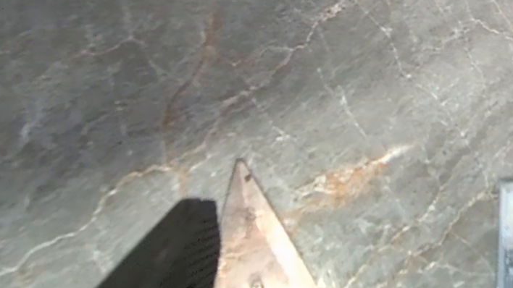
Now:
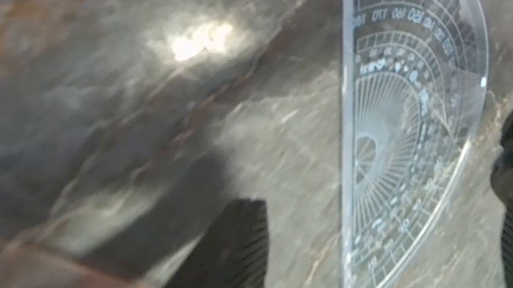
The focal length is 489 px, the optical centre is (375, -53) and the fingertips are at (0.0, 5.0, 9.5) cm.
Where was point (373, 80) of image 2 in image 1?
out of view
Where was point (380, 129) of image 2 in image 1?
out of view
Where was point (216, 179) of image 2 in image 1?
out of view
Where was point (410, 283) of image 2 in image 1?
out of view
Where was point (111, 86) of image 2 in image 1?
[378, 226]
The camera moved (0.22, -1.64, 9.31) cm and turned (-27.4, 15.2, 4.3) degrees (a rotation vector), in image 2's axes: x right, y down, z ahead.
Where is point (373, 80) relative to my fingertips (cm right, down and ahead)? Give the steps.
Match in image 1: out of view, so can't triangulate
Depth by eye ~ 12.0 cm
Right of the camera ~ -0.1 cm
Down from the camera ~ 3.1 cm
From the fingertips = (right, down, depth) - fingertips = (-0.1, 3.1, 12.0) - (0.0, 5.0, 9.5) = (-0.1, -1.9, 2.5) cm
Between the fingers? no
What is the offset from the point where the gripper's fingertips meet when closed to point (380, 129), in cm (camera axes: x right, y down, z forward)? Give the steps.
Match in image 1: out of view, so can't triangulate
Depth by eye ~ 12.6 cm
Right of the camera ~ 0.1 cm
Down from the camera ~ 4.4 cm
From the fingertips = (right, down, depth) - fingertips = (0.1, 4.4, 12.6) - (0.0, 5.0, 9.5) = (0.1, -0.6, 3.1) cm
Between the fingers? no
